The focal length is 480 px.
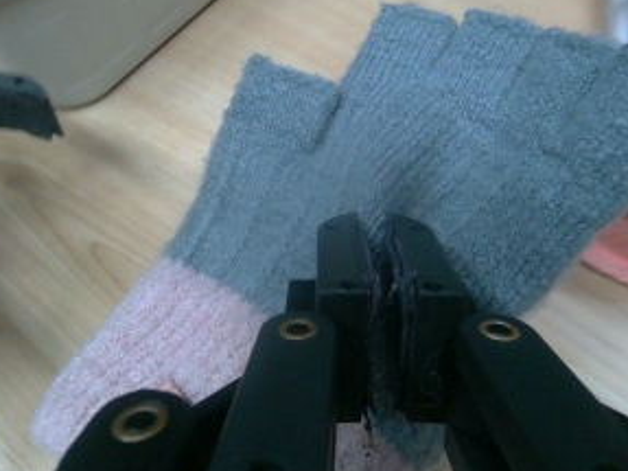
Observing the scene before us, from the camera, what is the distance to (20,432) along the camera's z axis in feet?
0.62

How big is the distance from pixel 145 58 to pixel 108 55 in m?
0.03

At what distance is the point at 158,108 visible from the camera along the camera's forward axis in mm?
261

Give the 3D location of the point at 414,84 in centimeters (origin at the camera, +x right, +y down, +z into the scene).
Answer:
(2.9, -4.3, 13.5)

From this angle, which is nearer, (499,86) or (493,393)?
(493,393)

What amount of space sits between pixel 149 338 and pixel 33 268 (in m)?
0.09

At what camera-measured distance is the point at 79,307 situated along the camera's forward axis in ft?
0.69

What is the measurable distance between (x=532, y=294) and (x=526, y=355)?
0.04 metres

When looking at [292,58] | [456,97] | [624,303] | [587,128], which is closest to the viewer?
[587,128]

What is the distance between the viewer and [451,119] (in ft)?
0.41

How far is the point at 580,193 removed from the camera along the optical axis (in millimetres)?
102

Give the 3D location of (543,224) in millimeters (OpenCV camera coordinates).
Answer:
(52, -2, 106)

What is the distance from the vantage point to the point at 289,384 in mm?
61

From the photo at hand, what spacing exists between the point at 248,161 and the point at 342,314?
96mm

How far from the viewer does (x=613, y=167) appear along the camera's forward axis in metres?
0.10

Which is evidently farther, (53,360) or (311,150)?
(53,360)

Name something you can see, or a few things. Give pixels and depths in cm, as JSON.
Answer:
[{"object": "pink cuff", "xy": [160, 338], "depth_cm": 17.0}]

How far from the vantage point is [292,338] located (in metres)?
0.07
